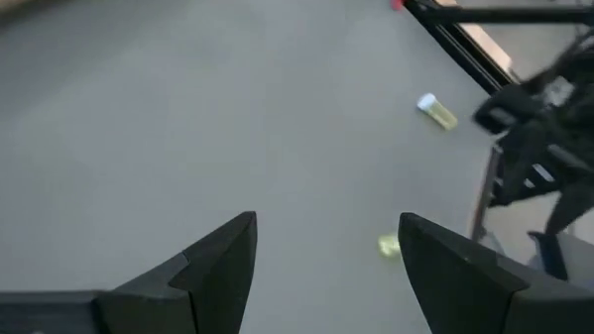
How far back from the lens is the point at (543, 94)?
Roughly 53.6 centimeters
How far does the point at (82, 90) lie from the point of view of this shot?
Roughly 28.0 centimeters
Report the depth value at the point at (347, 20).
Roughly 49.0 centimeters
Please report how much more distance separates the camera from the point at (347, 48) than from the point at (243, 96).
Roughly 11.2 centimeters
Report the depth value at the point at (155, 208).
Roughly 27.5 centimeters
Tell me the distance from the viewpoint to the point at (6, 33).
Roughly 26.8 centimeters
